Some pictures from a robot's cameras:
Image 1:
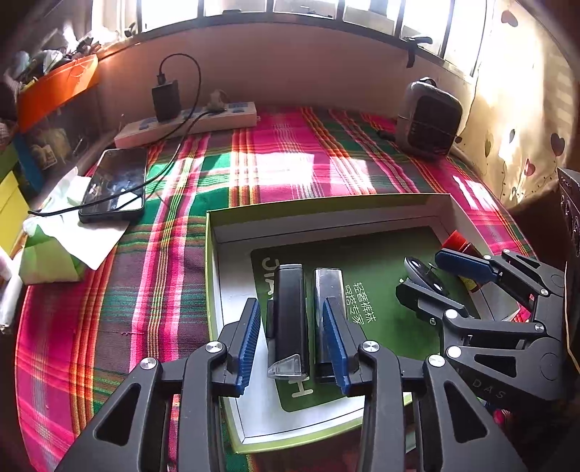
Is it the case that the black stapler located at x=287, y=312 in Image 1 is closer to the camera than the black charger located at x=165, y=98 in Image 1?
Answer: yes
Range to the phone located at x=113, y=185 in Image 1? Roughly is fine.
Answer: 184mm
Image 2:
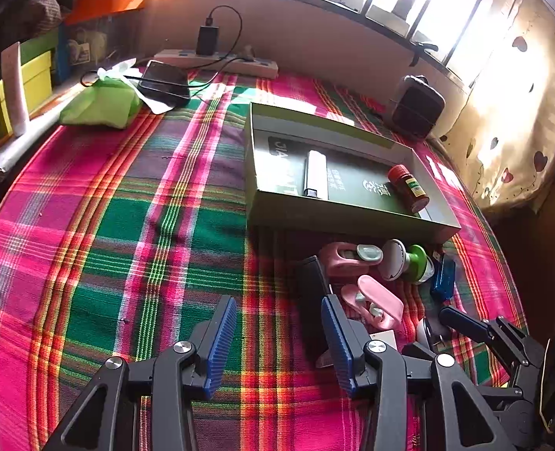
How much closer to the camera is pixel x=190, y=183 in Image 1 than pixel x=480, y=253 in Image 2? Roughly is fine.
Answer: 52mm
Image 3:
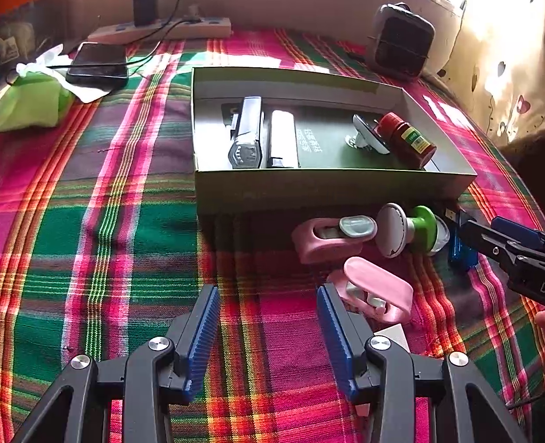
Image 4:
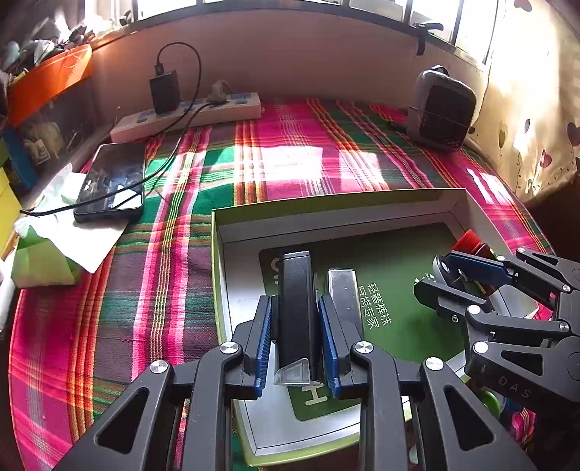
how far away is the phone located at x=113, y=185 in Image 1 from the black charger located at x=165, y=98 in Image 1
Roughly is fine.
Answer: 192mm
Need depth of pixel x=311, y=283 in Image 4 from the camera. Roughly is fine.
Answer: 112mm
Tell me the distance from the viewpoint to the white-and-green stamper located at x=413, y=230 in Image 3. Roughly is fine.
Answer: 155mm
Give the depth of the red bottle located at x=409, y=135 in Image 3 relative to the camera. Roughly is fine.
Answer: 219mm
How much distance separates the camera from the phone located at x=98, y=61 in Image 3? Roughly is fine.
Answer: 240mm
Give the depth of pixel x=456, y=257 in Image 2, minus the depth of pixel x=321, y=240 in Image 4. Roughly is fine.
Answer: 62mm
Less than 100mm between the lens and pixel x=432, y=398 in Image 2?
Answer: yes
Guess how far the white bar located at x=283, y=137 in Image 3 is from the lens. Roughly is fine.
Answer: 205mm
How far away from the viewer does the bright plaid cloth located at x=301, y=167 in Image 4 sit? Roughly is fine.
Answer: 243mm
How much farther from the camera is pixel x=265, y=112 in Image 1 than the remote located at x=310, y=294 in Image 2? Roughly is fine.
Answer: 244mm
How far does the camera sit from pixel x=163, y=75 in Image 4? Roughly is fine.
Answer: 256mm
